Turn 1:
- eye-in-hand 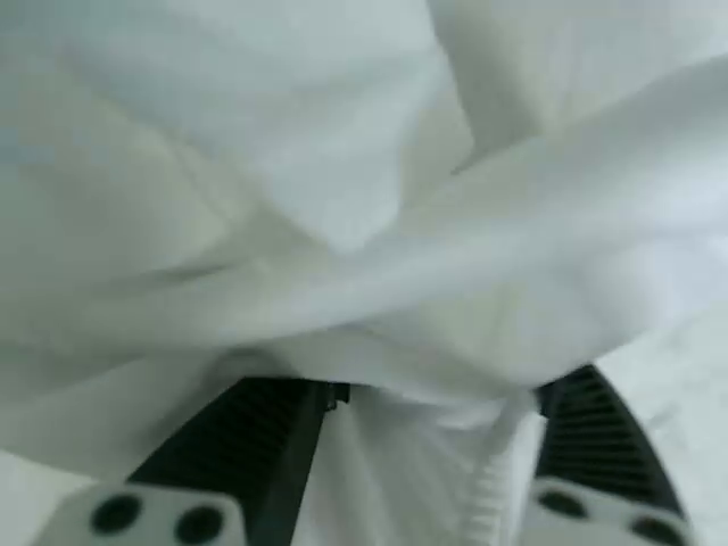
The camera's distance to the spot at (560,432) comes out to 4.2 inches.
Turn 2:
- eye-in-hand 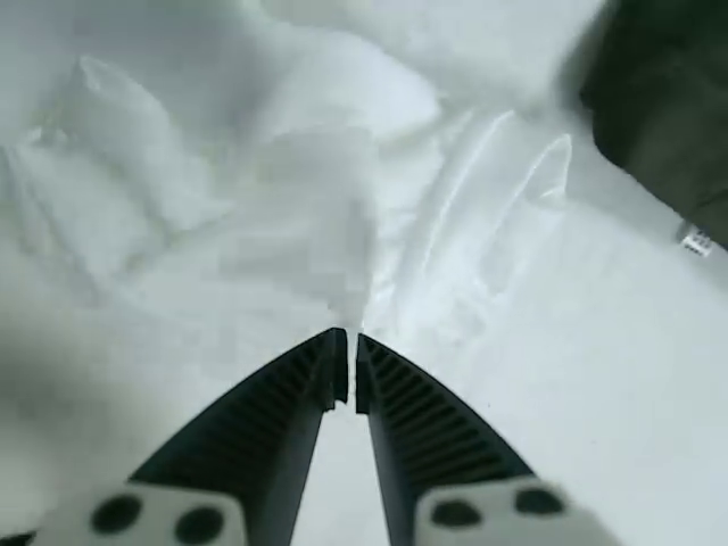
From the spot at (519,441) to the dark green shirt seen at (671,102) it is 5.8 inches.
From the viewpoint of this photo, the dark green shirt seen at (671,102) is 6.6 inches away.
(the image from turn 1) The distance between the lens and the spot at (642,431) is 4.2 inches.
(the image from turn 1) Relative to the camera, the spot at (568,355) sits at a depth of 5.4 inches.
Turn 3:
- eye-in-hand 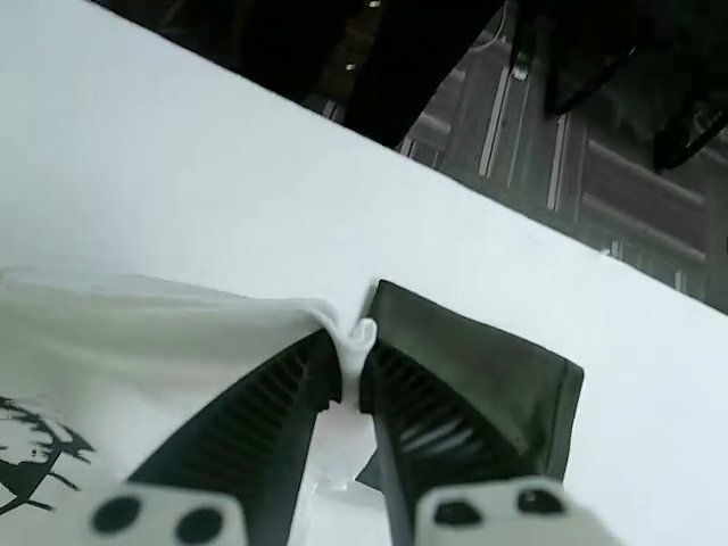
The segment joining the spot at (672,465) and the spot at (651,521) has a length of 2.2 inches.
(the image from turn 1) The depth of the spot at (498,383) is 5.5 inches.
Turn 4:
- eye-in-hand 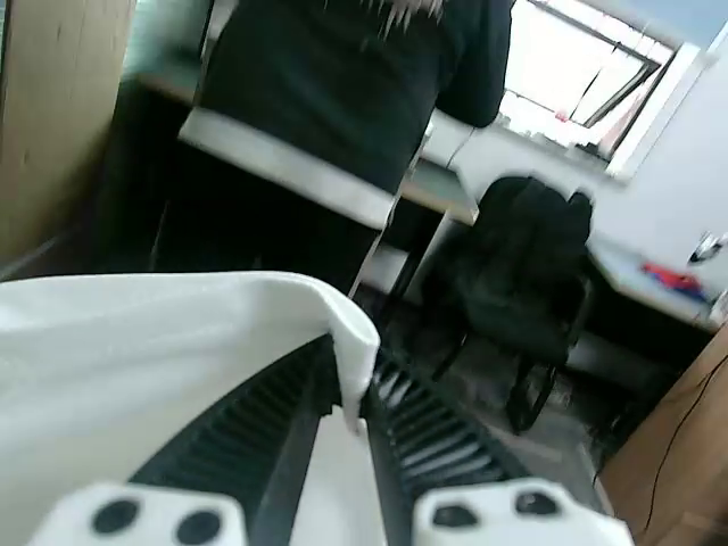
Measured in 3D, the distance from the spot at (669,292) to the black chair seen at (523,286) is 23.3 inches.
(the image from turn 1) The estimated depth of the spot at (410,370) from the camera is 5.5 inches.
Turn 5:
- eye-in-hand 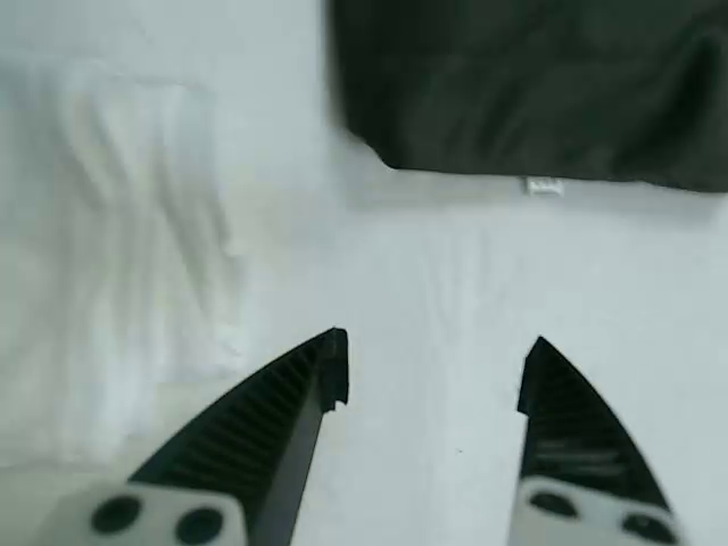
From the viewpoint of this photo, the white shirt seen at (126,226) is 7.8 inches away.
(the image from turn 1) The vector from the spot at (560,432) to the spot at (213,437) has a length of 2.8 inches.
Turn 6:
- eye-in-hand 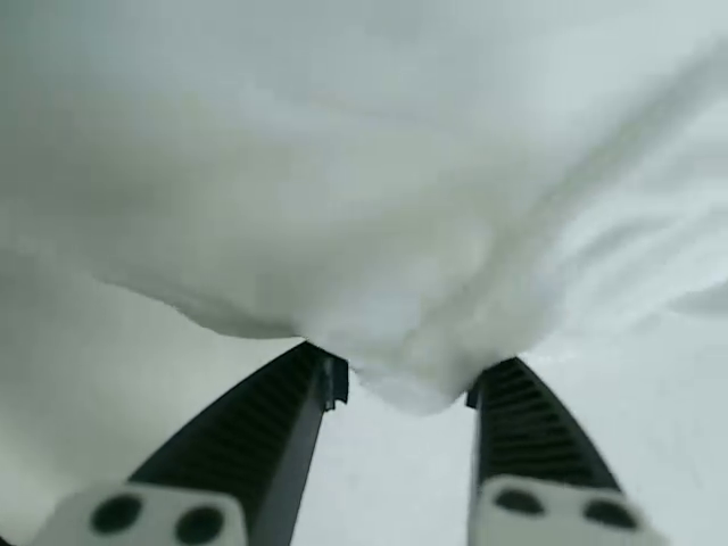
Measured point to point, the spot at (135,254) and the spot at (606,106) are 4.7 inches apart.
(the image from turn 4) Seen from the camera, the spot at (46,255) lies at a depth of 65.8 inches.
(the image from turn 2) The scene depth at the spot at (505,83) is 7.5 inches.
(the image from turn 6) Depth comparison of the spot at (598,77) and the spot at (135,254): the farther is the spot at (135,254).
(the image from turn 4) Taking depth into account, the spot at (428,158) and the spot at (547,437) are 53.6 inches apart.
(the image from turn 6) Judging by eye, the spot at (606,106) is 4.3 inches from the camera.
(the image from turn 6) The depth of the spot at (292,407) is 4.0 inches.
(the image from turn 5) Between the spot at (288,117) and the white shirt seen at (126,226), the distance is 3.0 inches.
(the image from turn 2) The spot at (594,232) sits 8.2 inches from the camera.
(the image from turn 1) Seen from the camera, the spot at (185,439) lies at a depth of 4.1 inches.
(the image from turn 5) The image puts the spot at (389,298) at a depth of 8.2 inches.
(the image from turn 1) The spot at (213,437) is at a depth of 4.2 inches.
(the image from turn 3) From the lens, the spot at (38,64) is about 16.3 inches away.
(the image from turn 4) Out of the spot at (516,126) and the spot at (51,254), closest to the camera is the spot at (51,254).
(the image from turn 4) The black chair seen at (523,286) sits 93.0 inches from the camera.
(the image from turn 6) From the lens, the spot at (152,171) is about 5.0 inches away.
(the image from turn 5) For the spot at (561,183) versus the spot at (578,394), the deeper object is the spot at (561,183).
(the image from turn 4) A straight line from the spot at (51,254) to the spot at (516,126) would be 76.0 inches long.
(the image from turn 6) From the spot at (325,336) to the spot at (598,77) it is 3.4 inches.
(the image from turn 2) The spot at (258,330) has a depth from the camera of 8.1 inches.
